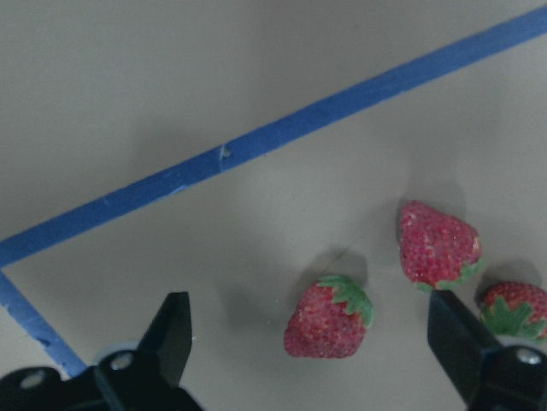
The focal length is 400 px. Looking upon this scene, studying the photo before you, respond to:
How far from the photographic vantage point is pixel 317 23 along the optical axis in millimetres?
130

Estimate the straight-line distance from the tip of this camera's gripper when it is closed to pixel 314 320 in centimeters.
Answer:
0.8

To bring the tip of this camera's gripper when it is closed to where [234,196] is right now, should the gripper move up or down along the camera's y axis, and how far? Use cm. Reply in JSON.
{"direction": "up", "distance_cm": 4.2}

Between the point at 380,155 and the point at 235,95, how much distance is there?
2.38 inches

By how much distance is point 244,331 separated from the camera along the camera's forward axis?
18.2 centimetres

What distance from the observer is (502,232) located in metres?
0.18

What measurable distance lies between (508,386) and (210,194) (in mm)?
108

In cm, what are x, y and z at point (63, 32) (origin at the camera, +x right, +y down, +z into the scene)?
(-6.5, -5.1, 11.9)

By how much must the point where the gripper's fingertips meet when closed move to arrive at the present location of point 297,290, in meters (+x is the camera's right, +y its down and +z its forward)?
(-0.004, 0.000, 0.019)

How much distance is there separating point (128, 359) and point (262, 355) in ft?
0.33

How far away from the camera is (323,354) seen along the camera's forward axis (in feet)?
0.53

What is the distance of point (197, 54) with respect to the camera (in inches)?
5.03

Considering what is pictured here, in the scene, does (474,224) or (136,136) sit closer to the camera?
(136,136)

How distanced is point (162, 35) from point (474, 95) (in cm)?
11.4

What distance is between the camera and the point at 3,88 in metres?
0.12

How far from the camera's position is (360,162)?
0.508 ft

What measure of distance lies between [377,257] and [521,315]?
0.230 feet

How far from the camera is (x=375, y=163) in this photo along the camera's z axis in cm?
15.6

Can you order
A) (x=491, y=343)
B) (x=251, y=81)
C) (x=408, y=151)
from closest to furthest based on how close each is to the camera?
(x=491, y=343) → (x=251, y=81) → (x=408, y=151)

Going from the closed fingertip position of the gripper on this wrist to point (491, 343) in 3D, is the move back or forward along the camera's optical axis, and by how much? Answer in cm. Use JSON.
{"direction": "back", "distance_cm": 5.0}

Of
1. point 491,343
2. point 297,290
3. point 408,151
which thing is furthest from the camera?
point 297,290

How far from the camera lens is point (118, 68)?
0.13m

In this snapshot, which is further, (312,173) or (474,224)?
(474,224)

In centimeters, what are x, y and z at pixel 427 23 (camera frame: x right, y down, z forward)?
(5.0, -6.2, 13.6)

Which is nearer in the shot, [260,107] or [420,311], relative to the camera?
[260,107]

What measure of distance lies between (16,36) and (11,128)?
29 millimetres

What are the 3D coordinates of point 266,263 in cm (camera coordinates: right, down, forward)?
(-0.6, 2.5, 16.8)
